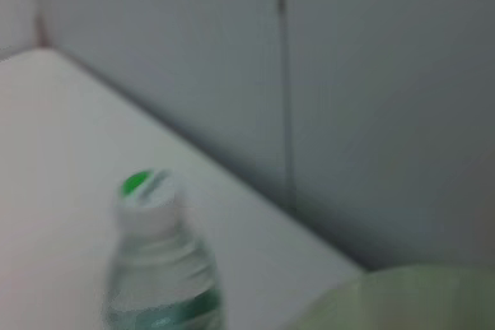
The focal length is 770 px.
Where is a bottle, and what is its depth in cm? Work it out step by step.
Pixel: (163, 300)
Edges: (106, 298), (218, 288)
Span in pixels = √((218 − 106)² + (298 − 288)²) = 112 px
True span ≈ 5.5 cm
Distance from the camera = focal length × true span ÷ span in pixels = 770 × 5.5 ÷ 112 = 37.8 cm
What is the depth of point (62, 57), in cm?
83.1
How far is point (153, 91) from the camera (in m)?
0.730
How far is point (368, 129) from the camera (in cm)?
53.0
